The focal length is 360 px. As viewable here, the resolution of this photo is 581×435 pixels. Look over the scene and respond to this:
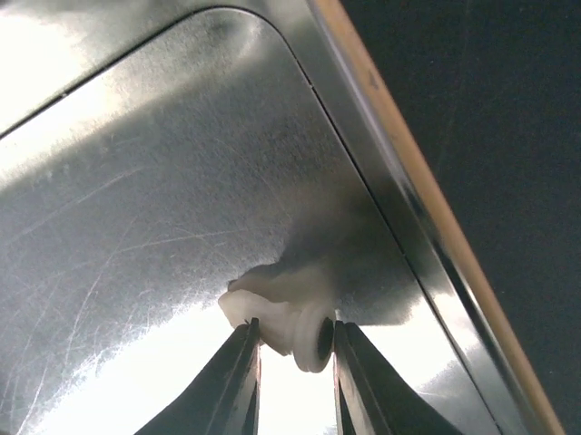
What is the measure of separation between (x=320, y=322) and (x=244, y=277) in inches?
0.98

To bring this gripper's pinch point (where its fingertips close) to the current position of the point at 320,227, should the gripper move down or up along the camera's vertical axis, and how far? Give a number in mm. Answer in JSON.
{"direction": "up", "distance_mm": 31}

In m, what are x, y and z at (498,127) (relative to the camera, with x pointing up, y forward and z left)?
(0.025, 0.098, -0.059)

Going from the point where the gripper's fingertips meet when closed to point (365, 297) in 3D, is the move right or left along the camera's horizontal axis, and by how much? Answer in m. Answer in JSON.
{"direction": "right", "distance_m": 0.020}

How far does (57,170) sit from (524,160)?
0.431 feet

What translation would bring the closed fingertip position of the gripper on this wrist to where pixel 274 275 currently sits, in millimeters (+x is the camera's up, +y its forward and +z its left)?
(17, 7, 6)

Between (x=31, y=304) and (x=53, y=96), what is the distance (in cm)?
6.1

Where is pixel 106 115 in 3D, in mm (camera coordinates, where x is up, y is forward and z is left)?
(28, 95, 49)

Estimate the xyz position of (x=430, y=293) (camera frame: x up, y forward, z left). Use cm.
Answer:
(-2.1, 10.1, -4.1)

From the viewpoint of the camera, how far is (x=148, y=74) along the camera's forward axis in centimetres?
9.3

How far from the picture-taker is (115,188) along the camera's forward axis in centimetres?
9.9

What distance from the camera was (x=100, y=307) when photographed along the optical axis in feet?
0.346

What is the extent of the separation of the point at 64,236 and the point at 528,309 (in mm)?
139

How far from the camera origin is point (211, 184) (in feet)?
0.324

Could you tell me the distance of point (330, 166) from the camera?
0.097 m

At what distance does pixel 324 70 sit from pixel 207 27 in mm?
32

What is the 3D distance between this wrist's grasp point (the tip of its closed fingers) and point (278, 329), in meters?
0.007

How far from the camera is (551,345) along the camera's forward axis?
108 millimetres

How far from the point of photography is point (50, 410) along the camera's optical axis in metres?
0.111

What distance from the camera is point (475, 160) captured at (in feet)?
0.326

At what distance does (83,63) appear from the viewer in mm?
92

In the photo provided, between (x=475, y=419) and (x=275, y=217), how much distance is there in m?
0.088
